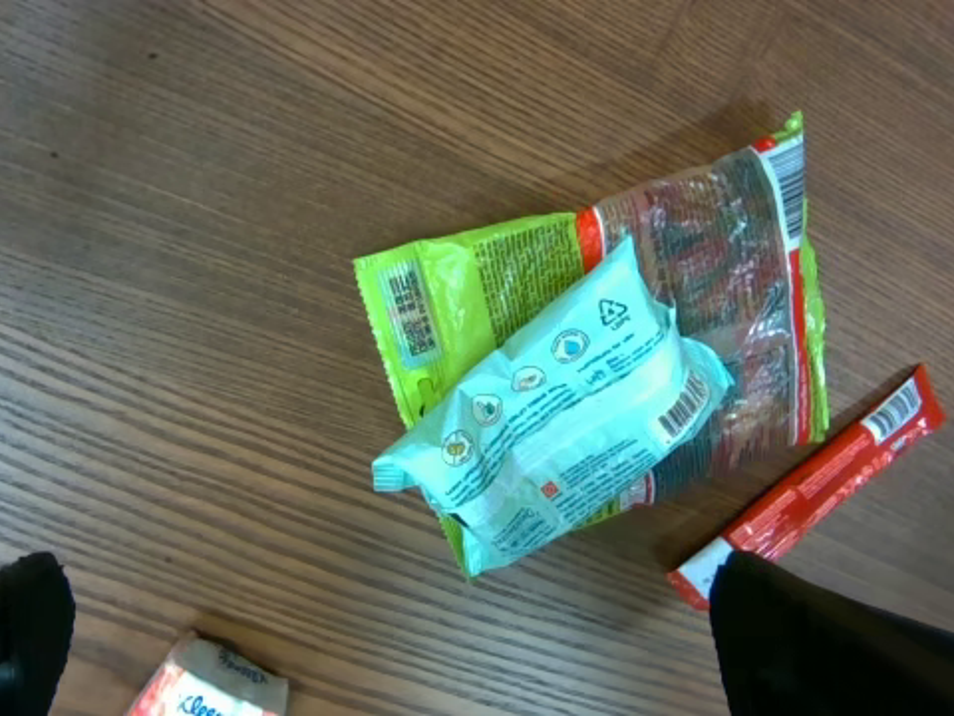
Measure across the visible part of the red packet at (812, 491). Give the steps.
Physical span: about 15.3 cm
Edges: (683, 598), (933, 392)
Span in the image = sqrt((933 - 683)^2 + (598 - 392)^2) = 324 px
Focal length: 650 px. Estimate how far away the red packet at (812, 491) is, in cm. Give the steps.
Depth = focal length * physical span / span in the image = 650 * 15.3 / 324 = 30.7 cm
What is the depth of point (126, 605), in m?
0.26
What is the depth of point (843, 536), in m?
0.32
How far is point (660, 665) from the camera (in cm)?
31.9
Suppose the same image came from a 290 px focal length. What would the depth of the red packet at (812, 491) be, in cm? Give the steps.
Depth = focal length * physical span / span in the image = 290 * 15.3 / 324 = 13.7 cm
